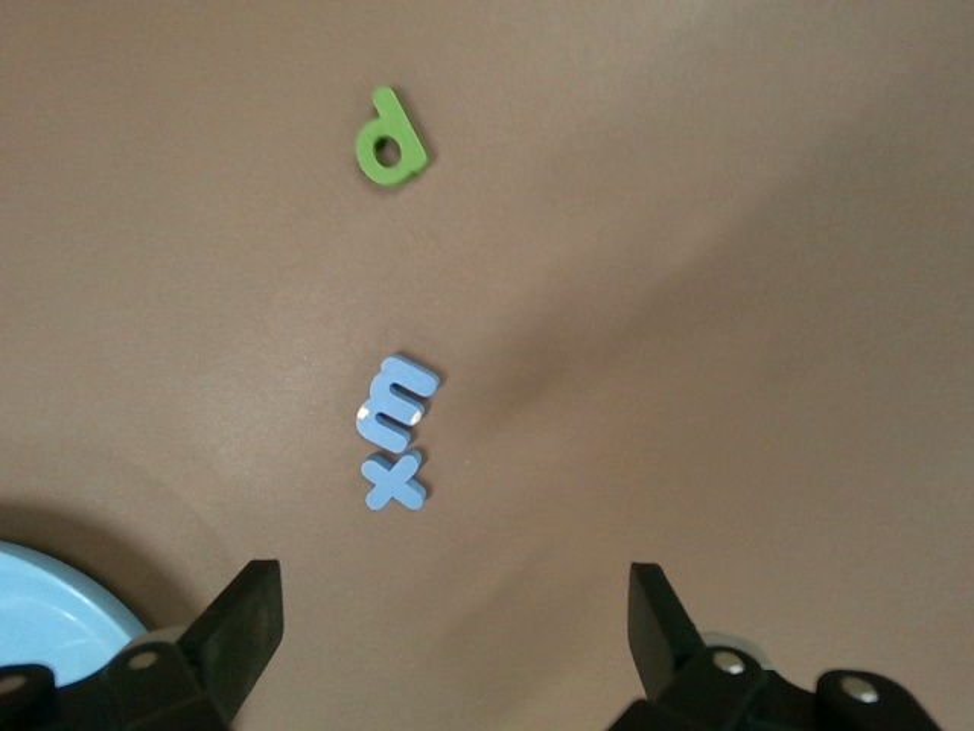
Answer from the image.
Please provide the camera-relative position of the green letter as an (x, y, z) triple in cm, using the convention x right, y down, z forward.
(-3.8, -9.2, 22.0)
